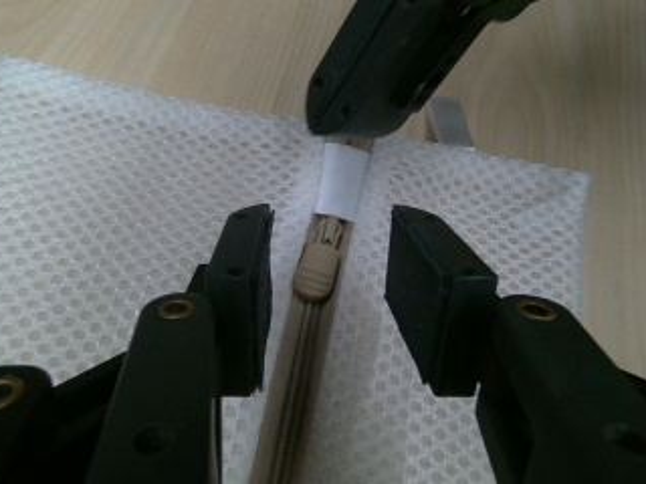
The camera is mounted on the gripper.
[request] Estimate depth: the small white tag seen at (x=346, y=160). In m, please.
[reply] 0.146 m
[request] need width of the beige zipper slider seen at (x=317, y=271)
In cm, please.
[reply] 1.0 cm
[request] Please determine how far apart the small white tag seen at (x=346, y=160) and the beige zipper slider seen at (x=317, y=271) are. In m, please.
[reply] 0.040 m
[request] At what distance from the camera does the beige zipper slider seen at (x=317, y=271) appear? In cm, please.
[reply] 13.1 cm
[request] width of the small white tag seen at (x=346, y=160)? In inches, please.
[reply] 0.5 in
